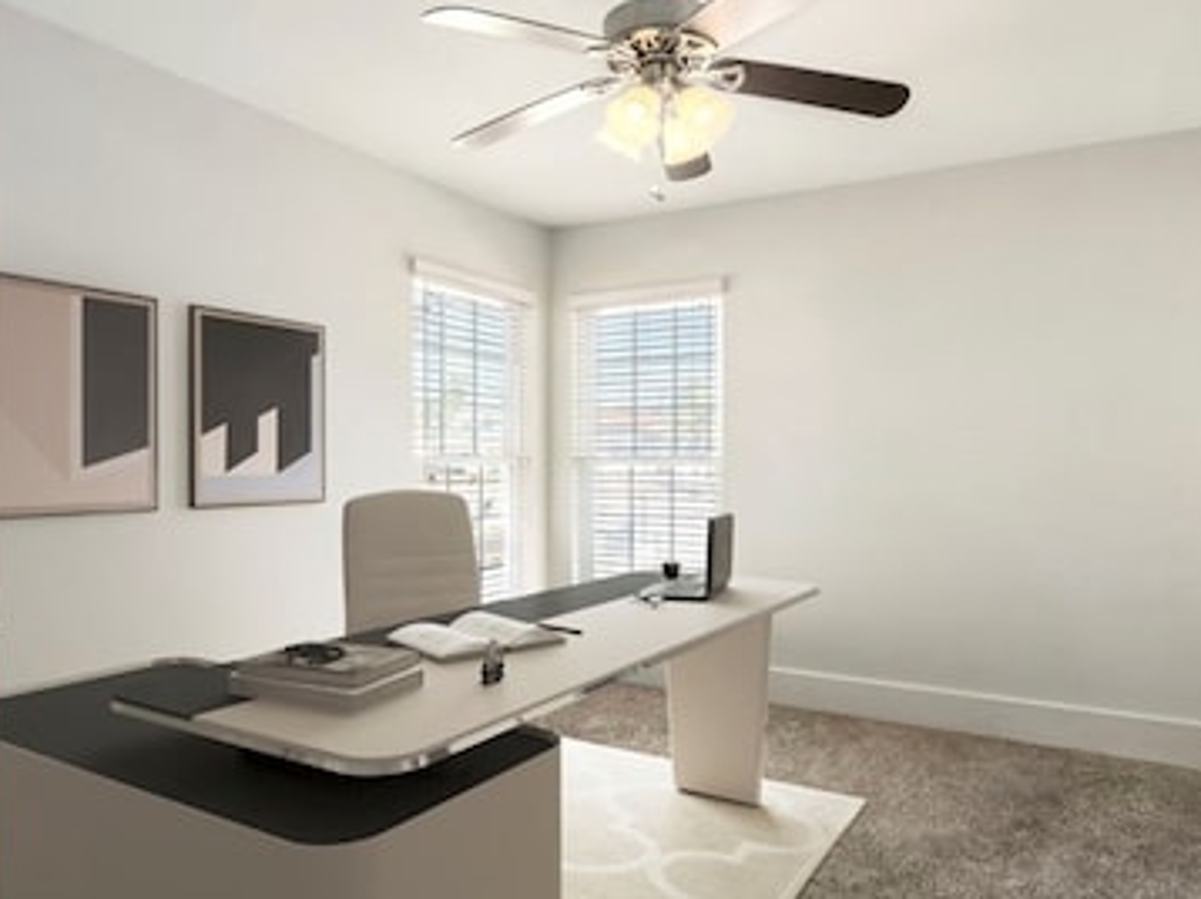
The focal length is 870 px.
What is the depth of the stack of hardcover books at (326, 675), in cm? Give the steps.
Endpoints: (227, 670), (422, 680)
Real span ≈ 36.7 cm
Span in pixels = √((422 - 227)² + (680 - 670)²) = 195 px
Depth = focal length × real span / span in pixels = 870 × 36.7 / 195 = 163.7 cm
